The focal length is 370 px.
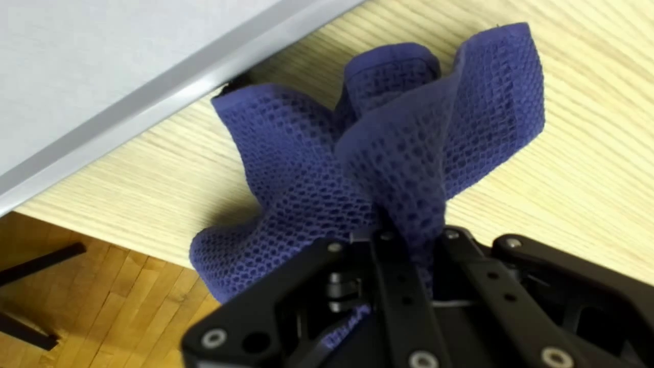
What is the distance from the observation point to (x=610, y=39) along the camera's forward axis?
217 mm

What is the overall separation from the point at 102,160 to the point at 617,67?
1.078 ft

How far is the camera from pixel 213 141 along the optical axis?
241 mm

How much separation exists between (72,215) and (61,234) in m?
1.138

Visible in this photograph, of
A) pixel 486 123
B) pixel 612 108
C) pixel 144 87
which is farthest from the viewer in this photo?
pixel 612 108

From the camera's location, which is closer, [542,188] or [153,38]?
[153,38]

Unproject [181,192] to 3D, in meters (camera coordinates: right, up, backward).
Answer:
(-0.104, -0.009, -0.259)

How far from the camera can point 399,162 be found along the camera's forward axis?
0.442 feet

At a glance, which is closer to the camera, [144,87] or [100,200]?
[144,87]

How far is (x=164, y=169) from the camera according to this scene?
25.0 cm

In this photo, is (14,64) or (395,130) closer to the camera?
(395,130)

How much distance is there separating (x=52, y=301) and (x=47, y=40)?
1.481 meters

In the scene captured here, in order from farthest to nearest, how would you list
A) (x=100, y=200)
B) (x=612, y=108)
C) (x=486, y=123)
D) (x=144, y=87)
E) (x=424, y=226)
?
1. (x=100, y=200)
2. (x=612, y=108)
3. (x=144, y=87)
4. (x=486, y=123)
5. (x=424, y=226)

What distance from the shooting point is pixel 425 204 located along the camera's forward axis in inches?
5.19

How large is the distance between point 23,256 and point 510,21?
1.527 metres

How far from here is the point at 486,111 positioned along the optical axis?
190mm

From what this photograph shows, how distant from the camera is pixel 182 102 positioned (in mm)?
209

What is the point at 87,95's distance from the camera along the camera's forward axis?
22.0 centimetres

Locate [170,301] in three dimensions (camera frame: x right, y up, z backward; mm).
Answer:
(-578, -440, -1346)

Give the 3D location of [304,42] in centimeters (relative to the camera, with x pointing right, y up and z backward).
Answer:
(-1.5, 7.8, -21.3)

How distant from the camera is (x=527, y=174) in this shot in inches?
10.33

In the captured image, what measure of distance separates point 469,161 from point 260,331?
146mm
